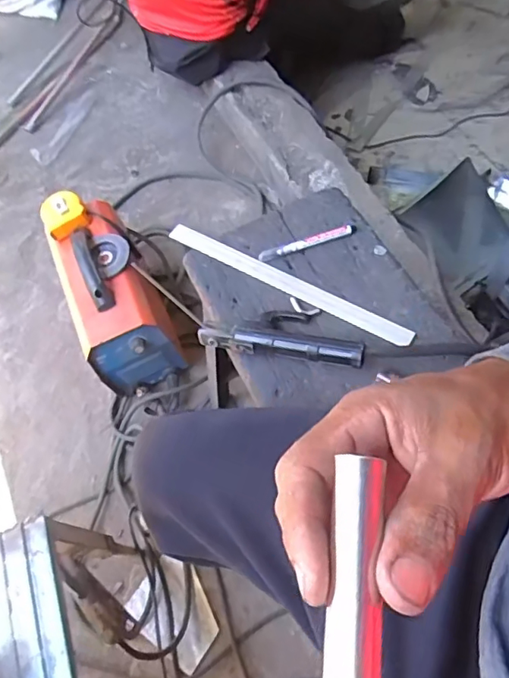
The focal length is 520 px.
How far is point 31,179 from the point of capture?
135.6cm

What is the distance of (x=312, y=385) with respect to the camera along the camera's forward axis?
616 millimetres

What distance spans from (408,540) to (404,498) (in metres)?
0.016

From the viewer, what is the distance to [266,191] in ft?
4.114

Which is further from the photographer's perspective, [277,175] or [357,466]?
[277,175]

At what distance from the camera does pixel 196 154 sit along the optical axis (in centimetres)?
132.9

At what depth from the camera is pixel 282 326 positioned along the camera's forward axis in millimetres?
647

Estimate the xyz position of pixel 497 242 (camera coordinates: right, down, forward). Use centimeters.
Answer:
(64.4, -25.7, 138.2)

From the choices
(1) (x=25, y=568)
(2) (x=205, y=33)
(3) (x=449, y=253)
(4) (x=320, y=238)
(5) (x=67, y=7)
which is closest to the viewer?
(1) (x=25, y=568)

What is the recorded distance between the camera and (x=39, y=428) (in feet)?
3.456

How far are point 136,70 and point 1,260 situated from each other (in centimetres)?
65.9

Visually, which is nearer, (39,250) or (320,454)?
(320,454)

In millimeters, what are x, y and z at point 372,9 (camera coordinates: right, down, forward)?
(377, -1054, 1680)

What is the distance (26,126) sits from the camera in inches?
55.75

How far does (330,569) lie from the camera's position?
0.178 meters

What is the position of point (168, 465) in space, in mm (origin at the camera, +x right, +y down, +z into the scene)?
(-78, 116, 474)

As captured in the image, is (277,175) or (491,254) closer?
(277,175)

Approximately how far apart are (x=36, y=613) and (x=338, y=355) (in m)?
0.415

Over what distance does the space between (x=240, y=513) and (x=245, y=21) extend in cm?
115.4

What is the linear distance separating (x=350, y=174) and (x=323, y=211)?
0.462 meters

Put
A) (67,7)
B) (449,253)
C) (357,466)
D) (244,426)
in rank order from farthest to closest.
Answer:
(67,7), (449,253), (244,426), (357,466)

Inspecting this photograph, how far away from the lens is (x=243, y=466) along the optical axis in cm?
45.6

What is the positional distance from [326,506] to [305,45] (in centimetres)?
166.1
